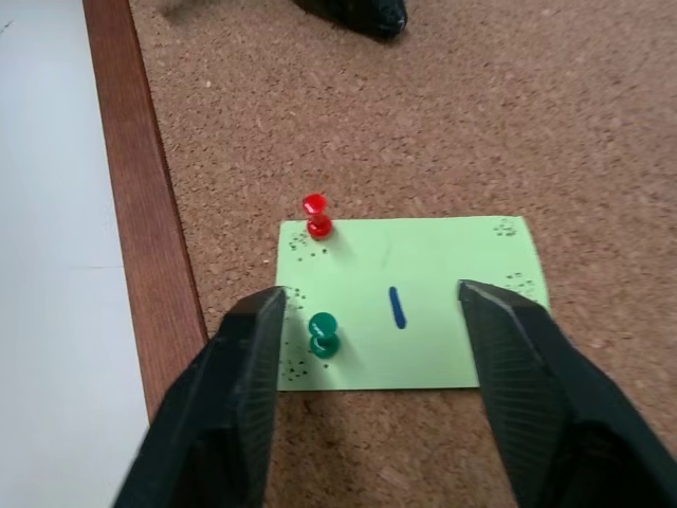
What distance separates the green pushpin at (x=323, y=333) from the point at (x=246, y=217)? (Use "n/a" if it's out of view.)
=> Roughly 46 millimeters.
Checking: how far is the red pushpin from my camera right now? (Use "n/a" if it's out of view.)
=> Roughly 112 millimeters.
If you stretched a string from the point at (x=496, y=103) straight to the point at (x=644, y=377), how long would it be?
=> Roughly 98 millimeters.
